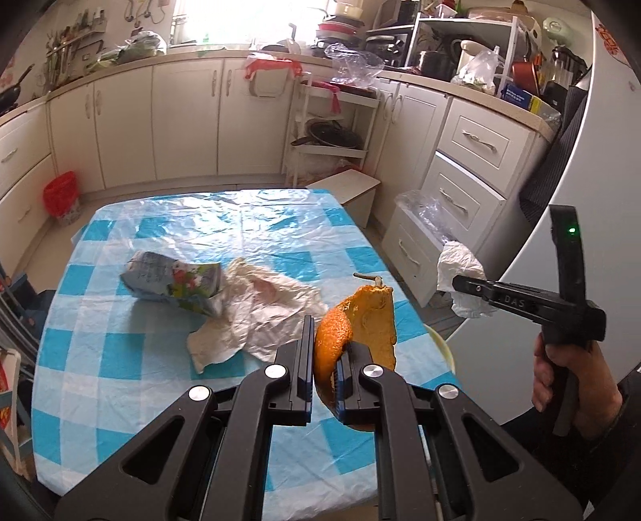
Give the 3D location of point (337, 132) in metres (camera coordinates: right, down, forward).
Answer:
(0.092, -0.650, 1.129)

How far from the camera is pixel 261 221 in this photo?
15.42 inches

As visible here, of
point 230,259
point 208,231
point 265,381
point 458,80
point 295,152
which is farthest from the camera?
point 295,152

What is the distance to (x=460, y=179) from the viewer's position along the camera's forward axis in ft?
2.194

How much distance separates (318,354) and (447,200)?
814mm

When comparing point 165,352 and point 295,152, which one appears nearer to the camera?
point 165,352

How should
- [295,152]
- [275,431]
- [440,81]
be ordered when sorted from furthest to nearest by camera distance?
1. [295,152]
2. [440,81]
3. [275,431]

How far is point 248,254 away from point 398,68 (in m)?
1.106

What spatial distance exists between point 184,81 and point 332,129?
2.639ft

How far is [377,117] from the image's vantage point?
1.035 meters

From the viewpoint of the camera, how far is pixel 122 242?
294mm

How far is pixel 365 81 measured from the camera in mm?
887

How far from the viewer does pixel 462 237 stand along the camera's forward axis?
69.5cm

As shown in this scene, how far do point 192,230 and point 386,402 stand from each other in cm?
37.1

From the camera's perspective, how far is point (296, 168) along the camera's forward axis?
1.127 metres

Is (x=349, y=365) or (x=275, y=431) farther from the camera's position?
(x=275, y=431)

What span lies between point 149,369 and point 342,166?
3.774ft

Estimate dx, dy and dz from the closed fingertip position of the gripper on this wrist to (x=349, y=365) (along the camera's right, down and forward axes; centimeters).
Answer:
(1.1, 0.3, -4.8)

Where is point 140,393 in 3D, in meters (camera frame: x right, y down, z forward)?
(-0.169, 0.126, 0.162)

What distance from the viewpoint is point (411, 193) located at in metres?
0.780

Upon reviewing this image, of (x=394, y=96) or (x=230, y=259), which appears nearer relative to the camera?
(x=230, y=259)

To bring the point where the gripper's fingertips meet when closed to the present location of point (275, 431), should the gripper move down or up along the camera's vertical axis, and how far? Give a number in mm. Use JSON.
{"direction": "down", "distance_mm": 111}

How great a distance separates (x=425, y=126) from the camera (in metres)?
0.770

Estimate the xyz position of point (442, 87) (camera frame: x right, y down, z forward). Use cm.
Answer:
(43.5, -61.0, 63.1)

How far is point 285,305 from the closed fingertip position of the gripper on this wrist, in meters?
0.141

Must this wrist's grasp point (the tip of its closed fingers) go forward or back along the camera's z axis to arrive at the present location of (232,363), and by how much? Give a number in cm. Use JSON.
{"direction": "forward", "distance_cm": 8.4}

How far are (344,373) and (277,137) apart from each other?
4.401 feet
